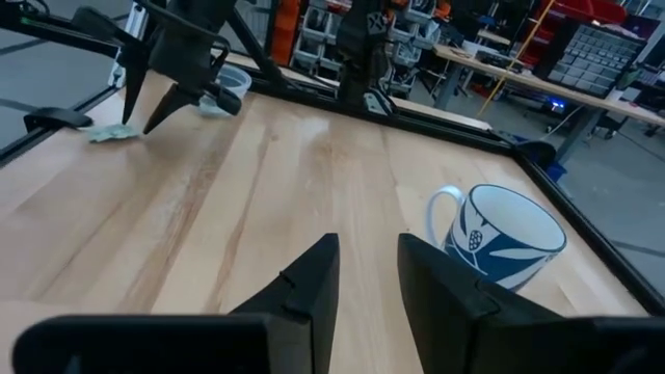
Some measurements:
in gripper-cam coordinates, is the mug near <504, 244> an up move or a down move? down
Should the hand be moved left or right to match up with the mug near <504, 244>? right
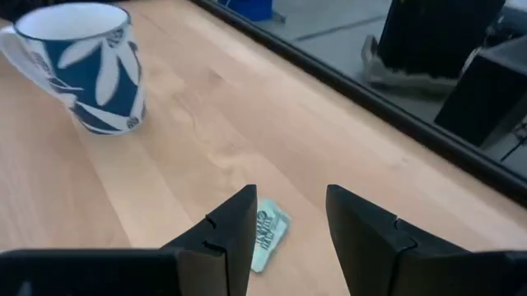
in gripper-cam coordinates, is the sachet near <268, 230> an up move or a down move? down
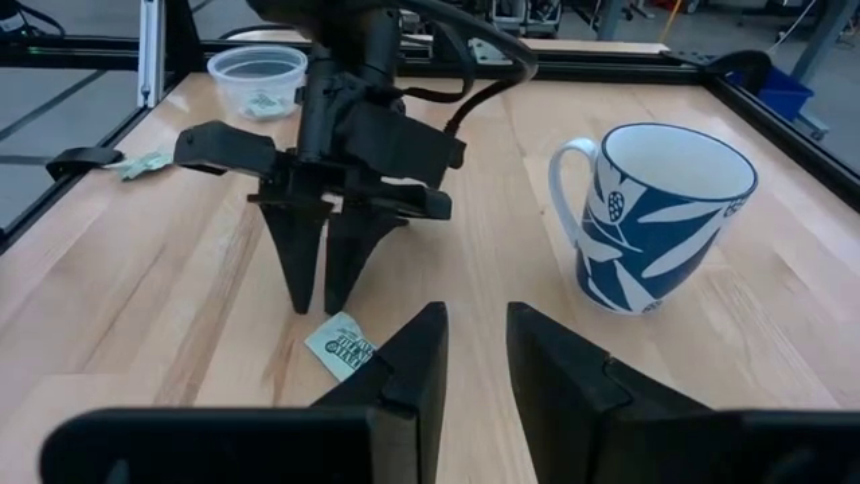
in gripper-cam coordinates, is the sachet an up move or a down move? down
